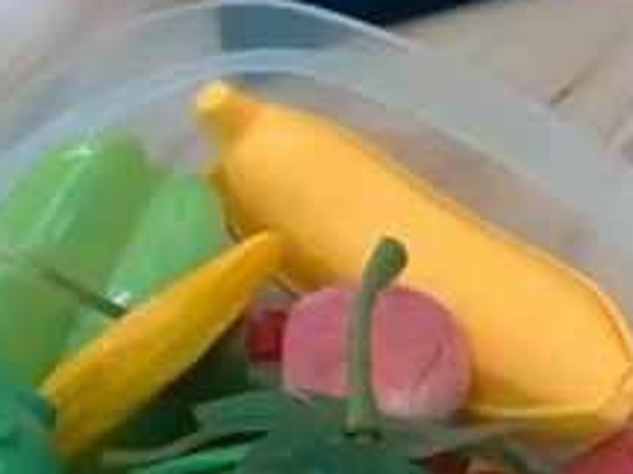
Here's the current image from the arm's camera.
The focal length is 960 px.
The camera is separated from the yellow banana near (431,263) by sixteen centimetres.
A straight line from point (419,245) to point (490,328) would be two centimetres long.
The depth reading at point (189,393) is sixteen centimetres.
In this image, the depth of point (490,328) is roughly fifteen centimetres.
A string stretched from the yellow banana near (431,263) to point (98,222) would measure six centimetres.
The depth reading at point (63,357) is sixteen centimetres.
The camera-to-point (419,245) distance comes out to sixteen centimetres.
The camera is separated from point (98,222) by seventeen centimetres.
